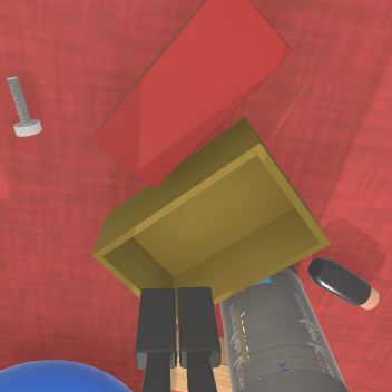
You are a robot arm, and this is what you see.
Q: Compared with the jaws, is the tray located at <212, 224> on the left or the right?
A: Right.
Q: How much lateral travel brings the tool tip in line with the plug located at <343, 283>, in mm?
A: 115 mm to the right, approximately.
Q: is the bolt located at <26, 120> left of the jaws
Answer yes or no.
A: yes
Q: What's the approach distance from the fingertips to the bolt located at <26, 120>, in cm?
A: 10.9 cm forward.
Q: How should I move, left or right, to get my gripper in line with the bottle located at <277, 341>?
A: That's right.
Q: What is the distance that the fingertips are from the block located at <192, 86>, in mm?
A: About 99 mm.
